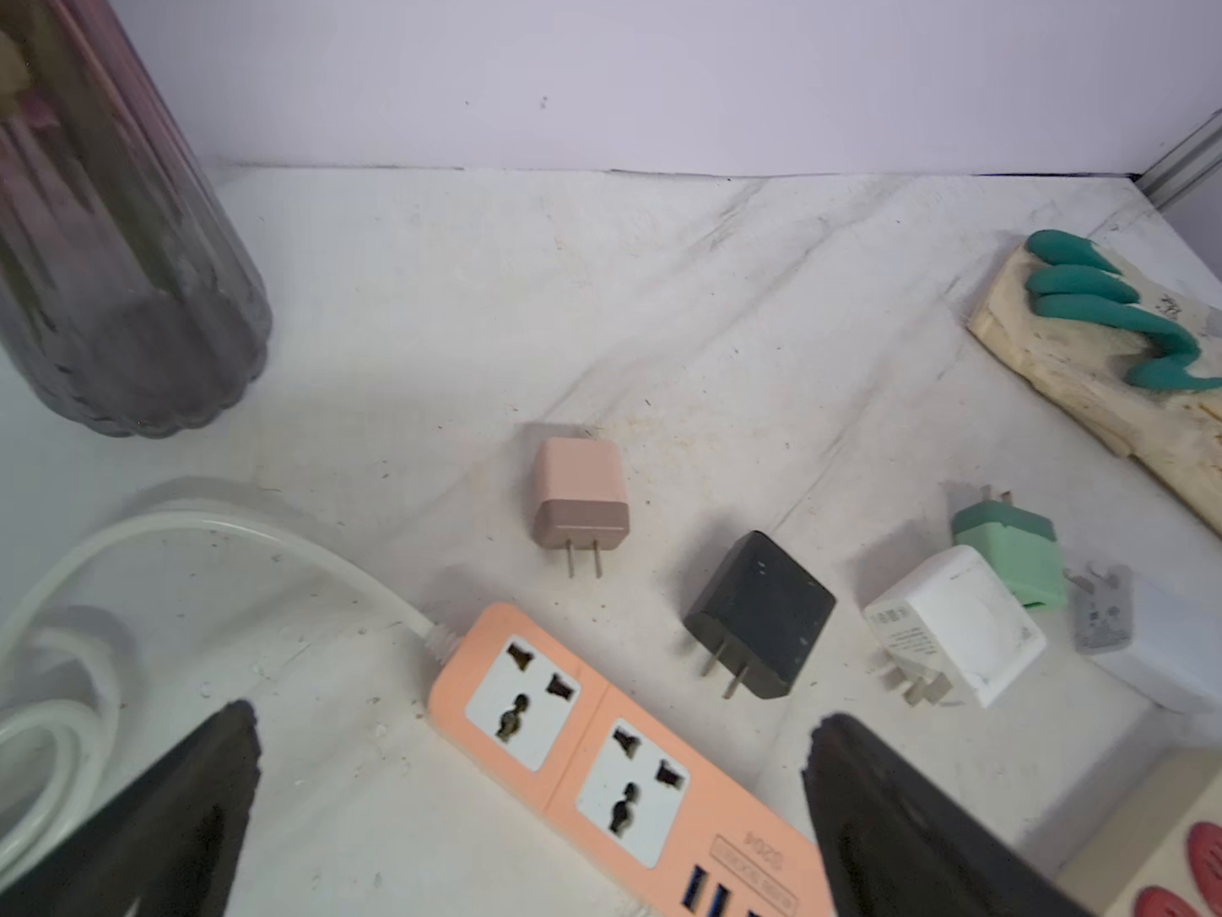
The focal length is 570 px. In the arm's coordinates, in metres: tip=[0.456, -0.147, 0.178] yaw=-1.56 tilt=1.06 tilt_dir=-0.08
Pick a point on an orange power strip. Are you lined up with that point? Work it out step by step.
Orange power strip: pixel (586, 767)
Going straight down, the gripper lands at: (473, 794)
Gap right in the image ~ 0.039 m
Gap up in the image ~ 0.008 m
Image right, in the arm's axes = (cos(yaw), sin(yaw)) = (cos(-1.56), sin(-1.56)) = (0.011, -1.000)
Image up, in the arm's axes = (-sin(yaw), cos(yaw)) = (1.000, 0.011)
Move = gap right * image right + gap up * image up = 0.039 * (0.011, -1.000) + 0.008 * (1.000, 0.011) = (0.008, -0.039) m
New position = tip + move = (0.456, -0.147) + (0.008, -0.039) = (0.464, -0.186) m
Distance to move = sqrt(0.008**2 + (-0.039)**2) = 0.040 m
Lined up (within 0.02 m)? 0.040 >= 0.02, so no
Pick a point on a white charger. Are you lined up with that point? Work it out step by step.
White charger: pixel (954, 626)
Going straight down, the gripper lands at: (473, 794)
Gap right in the image ~ 0.214 m
Gap up in the image ~ 0.062 m
Image right, in the arm's axes = (cos(yaw), sin(yaw)) = (cos(-1.56), sin(-1.56)) = (0.011, -1.000)
Image up, in the arm's axes = (-sin(yaw), cos(yaw)) = (1.000, 0.011)
Move = gap right * image right + gap up * image up = 0.214 * (0.011, -1.000) + 0.062 * (1.000, 0.011) = (0.064, -0.213) m
New position = tip + move = (0.456, -0.147) + (0.064, -0.213) = (0.520, -0.360) m
Distance to move = sqrt(0.064**2 + (-0.213)**2) = 0.222 m
Lined up (within 0.02 m)? 0.222 >= 0.02, so no
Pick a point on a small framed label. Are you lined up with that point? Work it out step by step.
Small framed label: pixel (748, 865)
Going straight down, the gripper lands at: (473, 794)
Gap right in the image ~ 0.100 m
Gap up in the image ~ -0.021 m
Image right, in the arm's axes = (cos(yaw), sin(yaw)) = (cos(-1.56), sin(-1.56)) = (0.011, -1.000)
Image up, in the arm's axes = (-sin(yaw), cos(yaw)) = (1.000, 0.011)
Move = gap right * image right + gap up * image up = 0.100 * (0.011, -1.000) + (-0.021) * (1.000, 0.011) = (-0.020, -0.100) m
New position = tip + move = (0.456, -0.147) + (-0.020, -0.100) = (0.436, -0.247) m
Distance to move = sqrt((-0.020)**2 + (-0.100)**2) = 0.102 m
Lined up (within 0.02 m)? 0.102 >= 0.02, so no
